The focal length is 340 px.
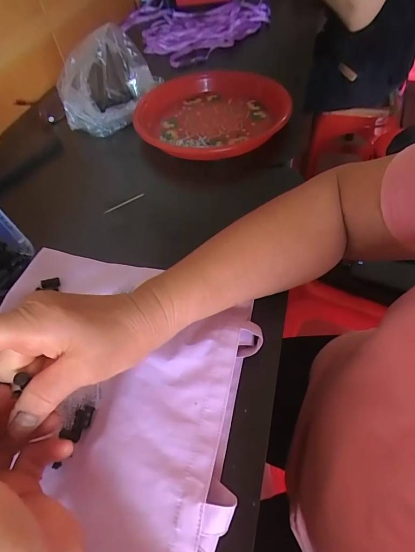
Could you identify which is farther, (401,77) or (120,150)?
(401,77)

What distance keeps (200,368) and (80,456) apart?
11.3 centimetres

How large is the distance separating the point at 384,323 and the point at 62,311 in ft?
0.823

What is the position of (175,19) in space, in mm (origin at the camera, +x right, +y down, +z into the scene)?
(-74, -605, 794)

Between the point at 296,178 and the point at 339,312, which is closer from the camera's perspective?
the point at 296,178

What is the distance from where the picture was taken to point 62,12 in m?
0.758

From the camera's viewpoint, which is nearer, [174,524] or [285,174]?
[174,524]

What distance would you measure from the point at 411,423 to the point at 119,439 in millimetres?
201

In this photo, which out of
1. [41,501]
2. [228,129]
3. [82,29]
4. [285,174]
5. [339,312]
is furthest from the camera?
[82,29]

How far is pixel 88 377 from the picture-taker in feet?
0.696

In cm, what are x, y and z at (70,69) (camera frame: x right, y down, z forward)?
(-19.6, -29.7, 48.5)

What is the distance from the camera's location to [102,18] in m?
0.817

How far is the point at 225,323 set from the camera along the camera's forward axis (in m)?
0.305

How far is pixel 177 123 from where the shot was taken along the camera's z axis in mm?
537

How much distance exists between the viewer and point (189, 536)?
21.3 cm

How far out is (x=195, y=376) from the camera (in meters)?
0.278

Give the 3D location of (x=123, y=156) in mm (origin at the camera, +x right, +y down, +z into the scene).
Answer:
(-129, -183, 516)

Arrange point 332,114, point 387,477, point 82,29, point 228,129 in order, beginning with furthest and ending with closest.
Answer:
point 332,114
point 82,29
point 228,129
point 387,477

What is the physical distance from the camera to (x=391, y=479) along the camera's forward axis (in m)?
0.220

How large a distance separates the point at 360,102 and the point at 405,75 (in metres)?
0.202

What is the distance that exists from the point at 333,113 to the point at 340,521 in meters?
1.135

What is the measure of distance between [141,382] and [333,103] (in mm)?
1078

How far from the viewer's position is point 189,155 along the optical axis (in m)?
0.471
